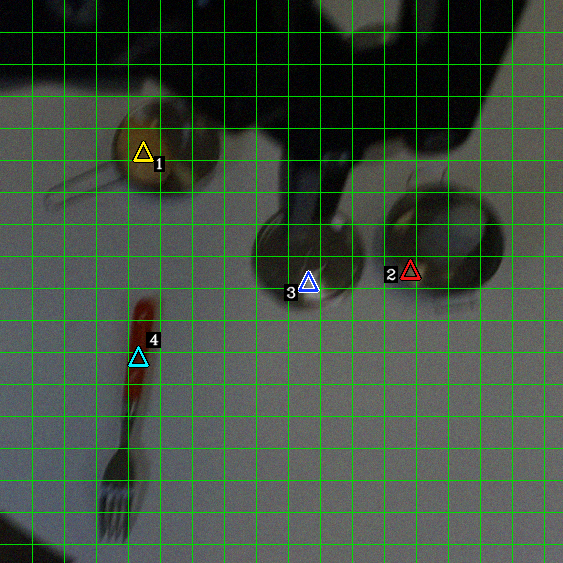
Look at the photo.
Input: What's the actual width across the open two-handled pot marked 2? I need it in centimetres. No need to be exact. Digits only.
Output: 10
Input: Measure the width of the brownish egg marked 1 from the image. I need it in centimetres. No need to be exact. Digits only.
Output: 5
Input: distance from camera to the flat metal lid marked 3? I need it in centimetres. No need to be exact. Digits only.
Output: 50
